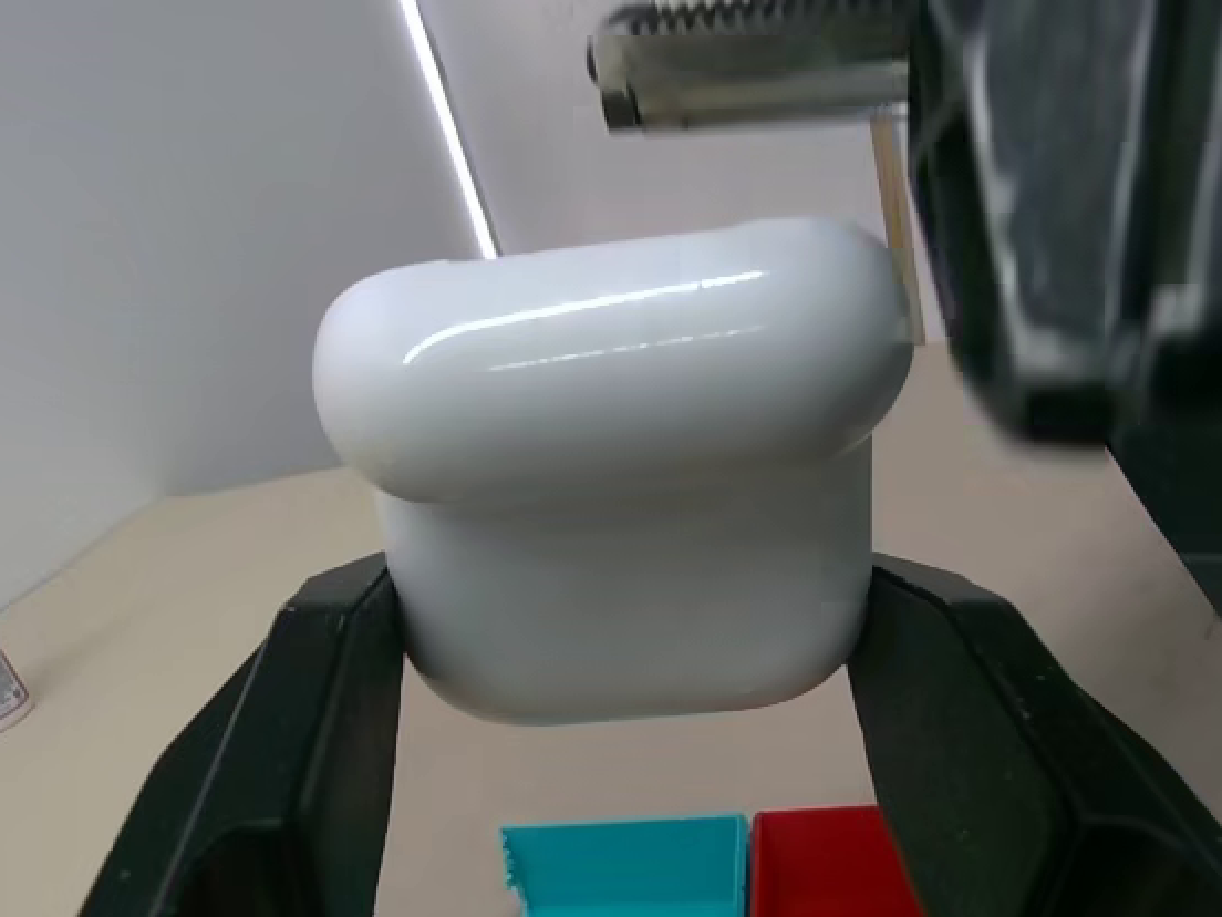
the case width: 4.6 cm
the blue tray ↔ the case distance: 18.4 cm
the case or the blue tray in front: the case
